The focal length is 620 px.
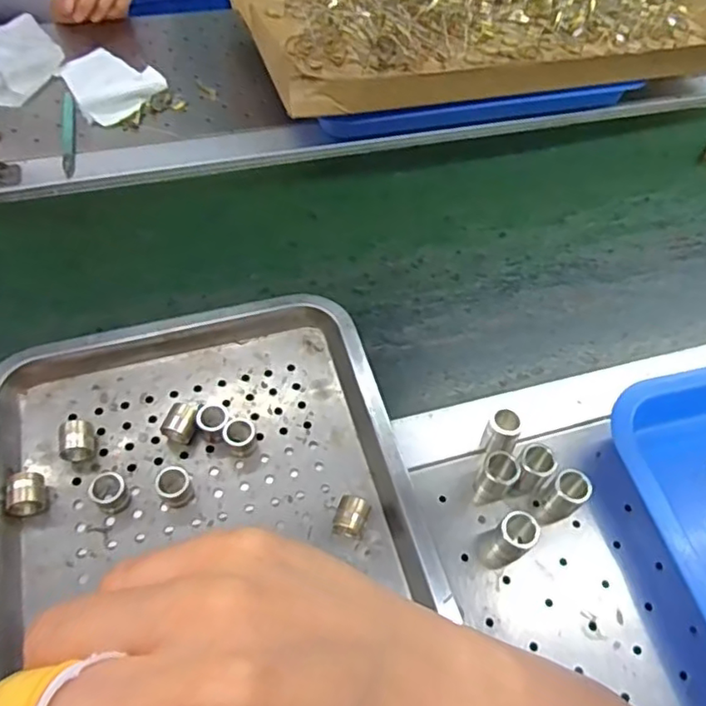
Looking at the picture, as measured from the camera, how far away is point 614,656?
1.154 feet

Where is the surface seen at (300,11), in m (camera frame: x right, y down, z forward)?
(-0.052, -0.346, 0.634)

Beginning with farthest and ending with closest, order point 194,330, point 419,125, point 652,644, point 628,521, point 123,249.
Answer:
point 419,125 > point 123,249 > point 194,330 > point 628,521 > point 652,644

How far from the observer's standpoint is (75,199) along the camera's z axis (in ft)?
1.823

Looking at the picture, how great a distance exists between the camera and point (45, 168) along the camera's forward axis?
1.831ft

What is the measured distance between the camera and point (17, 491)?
373mm

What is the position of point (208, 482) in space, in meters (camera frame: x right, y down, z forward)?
(-0.093, 0.084, 0.399)

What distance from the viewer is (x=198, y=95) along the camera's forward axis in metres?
0.635

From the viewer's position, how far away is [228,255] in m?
0.521

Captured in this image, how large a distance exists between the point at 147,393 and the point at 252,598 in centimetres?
32.6

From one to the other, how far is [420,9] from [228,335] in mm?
405

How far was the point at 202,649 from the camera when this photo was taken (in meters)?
0.117

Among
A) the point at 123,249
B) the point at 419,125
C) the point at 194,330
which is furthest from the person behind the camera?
the point at 419,125

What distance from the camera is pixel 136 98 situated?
23.70 inches

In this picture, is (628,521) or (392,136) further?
(392,136)

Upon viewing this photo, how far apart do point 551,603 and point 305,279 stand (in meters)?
0.301

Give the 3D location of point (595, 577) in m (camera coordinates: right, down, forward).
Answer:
(0.152, 0.141, 0.377)

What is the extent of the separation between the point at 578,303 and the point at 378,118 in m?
0.265

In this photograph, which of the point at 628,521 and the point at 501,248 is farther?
the point at 501,248

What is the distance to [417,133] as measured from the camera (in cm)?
62.2

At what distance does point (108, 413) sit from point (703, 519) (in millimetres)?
403

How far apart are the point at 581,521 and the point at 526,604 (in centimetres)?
6.7
